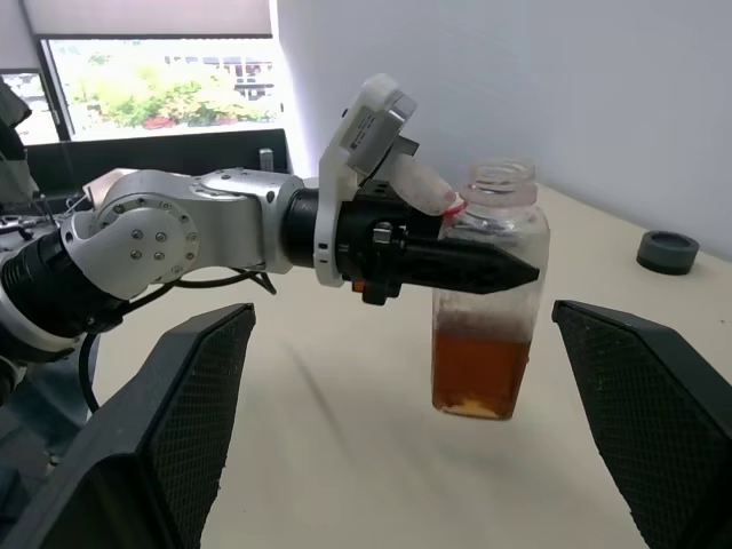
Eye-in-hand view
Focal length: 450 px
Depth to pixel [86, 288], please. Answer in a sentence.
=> The depth of pixel [86, 288] is 25.0 cm.
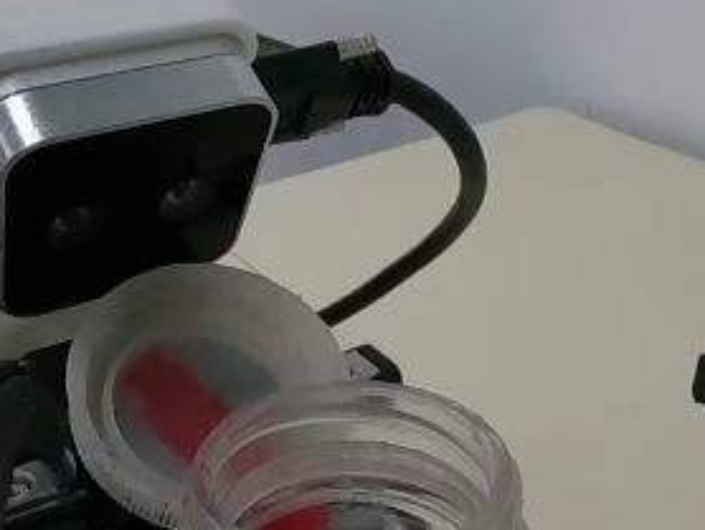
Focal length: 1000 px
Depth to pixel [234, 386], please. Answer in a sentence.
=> The depth of pixel [234, 386] is 15.2 cm.
